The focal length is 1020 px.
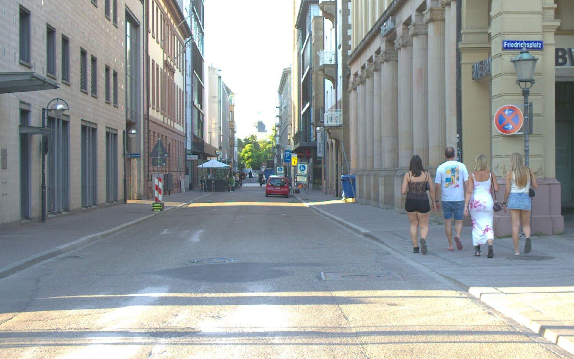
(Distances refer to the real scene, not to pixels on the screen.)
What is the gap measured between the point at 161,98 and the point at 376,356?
184 ft

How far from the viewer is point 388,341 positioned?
877 cm

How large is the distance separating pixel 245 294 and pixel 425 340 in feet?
11.8

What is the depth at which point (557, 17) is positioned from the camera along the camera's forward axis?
20779 millimetres

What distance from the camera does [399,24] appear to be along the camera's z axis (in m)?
36.1

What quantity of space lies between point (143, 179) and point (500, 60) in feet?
117

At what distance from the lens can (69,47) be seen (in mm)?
33473

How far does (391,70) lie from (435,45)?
8209 millimetres

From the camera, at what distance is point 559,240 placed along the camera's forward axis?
19.5m

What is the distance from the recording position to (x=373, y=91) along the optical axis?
159 feet

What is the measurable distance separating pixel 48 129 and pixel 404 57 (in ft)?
51.5

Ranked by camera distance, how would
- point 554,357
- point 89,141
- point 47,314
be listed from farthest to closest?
point 89,141
point 47,314
point 554,357

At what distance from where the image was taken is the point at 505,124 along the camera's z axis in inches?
813

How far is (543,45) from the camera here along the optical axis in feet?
67.9

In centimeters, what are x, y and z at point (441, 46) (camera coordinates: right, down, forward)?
(435, -357, 2856)

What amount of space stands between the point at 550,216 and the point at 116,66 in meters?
27.6

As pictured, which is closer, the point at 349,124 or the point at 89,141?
the point at 89,141

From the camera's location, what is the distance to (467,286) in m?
12.9

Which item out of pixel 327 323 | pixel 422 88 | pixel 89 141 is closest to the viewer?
pixel 327 323

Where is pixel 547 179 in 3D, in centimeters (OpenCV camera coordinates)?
(530, 7, 2070)

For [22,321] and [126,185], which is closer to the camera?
[22,321]

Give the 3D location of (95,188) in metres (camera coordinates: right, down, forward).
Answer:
(-7.31, 0.48, 39.51)

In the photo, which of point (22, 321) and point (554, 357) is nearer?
point (554, 357)
